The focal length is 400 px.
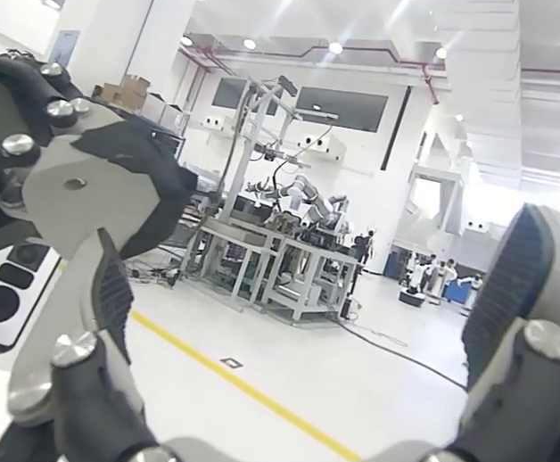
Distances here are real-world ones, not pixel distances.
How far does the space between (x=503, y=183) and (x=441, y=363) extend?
4.182 metres

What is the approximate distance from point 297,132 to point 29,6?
511.3 centimetres

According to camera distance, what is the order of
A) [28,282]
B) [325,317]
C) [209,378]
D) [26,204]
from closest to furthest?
[26,204] < [28,282] < [209,378] < [325,317]

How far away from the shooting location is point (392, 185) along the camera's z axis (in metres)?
7.066

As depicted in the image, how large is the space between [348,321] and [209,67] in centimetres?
526.2

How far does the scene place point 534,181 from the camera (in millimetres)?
6884

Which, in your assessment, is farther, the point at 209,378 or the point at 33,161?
the point at 209,378

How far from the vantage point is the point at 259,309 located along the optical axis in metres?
4.216

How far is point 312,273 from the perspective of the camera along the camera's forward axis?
4174 millimetres

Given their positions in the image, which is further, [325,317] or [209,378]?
[325,317]

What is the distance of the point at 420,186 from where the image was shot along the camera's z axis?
23.296 ft

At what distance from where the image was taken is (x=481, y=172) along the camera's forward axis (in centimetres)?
716.0

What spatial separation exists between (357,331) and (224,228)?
197.4 cm

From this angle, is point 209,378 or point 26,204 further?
point 209,378

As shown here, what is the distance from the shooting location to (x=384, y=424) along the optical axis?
2554mm

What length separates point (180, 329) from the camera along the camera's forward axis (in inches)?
119.52

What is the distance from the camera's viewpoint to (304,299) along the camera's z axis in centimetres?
407.3

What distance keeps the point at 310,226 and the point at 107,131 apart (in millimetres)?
4280

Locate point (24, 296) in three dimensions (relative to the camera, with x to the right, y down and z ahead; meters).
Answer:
(-0.137, 0.034, 0.227)

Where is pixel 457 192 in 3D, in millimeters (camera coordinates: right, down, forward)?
(3217, -716, 6892)

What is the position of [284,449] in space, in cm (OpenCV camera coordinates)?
(2.9, 102.5, 195.2)

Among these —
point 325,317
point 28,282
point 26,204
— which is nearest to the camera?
point 26,204

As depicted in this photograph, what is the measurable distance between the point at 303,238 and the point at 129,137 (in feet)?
14.104
